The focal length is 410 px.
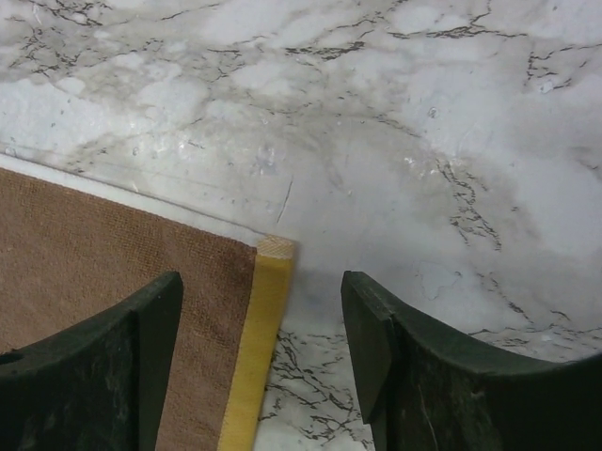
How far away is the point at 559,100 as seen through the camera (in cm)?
15.1

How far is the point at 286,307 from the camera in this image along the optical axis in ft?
0.582

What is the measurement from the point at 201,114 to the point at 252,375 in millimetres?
117

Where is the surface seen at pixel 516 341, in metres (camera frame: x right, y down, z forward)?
(0.086, 0.046, 0.165)

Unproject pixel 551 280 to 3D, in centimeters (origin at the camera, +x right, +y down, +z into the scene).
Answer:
(9.6, 2.1, 16.0)

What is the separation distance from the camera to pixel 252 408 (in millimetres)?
185

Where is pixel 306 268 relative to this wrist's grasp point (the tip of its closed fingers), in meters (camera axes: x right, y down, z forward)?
(0.016, -0.001, 0.025)

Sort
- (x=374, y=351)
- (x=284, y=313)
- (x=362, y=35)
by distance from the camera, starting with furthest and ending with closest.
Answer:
(x=284, y=313) → (x=362, y=35) → (x=374, y=351)

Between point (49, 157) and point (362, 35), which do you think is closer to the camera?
point (362, 35)

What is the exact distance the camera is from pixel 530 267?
16.1 cm

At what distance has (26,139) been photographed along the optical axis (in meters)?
0.185

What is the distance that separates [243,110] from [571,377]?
151 mm

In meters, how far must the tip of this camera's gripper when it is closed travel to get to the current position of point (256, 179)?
0.045

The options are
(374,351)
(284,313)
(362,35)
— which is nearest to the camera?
(374,351)

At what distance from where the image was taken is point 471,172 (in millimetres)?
159

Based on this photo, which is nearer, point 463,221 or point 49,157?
point 463,221

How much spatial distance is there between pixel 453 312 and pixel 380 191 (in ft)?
0.189

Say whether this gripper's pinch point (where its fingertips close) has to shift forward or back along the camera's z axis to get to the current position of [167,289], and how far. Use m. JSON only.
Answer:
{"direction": "back", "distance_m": 0.025}

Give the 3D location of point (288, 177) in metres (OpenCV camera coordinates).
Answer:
(-0.006, -0.020, 0.170)

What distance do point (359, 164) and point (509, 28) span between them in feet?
0.235

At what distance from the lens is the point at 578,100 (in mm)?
150

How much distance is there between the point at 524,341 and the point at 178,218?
6.00 inches

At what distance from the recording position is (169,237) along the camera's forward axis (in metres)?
0.180

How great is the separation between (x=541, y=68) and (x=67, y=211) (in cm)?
20.6

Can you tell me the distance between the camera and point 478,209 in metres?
0.161

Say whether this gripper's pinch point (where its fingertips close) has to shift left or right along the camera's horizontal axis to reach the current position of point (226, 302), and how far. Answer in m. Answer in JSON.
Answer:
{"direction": "left", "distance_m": 0.019}
